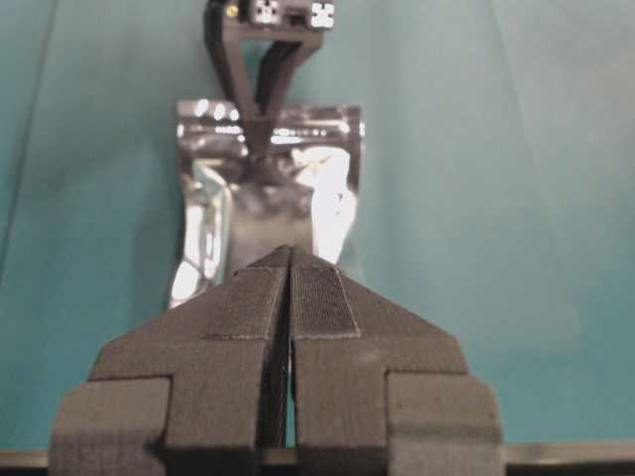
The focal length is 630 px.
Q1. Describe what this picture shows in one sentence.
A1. A dark gripper in the foreground points toward a shiny silver pouch on a teal surface, with another dark gripper reaching over the pouch from the top of the picture.

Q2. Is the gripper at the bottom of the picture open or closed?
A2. Closed, or very nearly so.

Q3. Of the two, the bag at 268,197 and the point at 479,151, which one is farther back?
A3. The point at 479,151.

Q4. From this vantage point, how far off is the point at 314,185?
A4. 361 mm.

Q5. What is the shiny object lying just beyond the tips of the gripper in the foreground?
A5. A silver pouch or bag.

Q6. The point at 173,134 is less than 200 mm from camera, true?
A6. No.

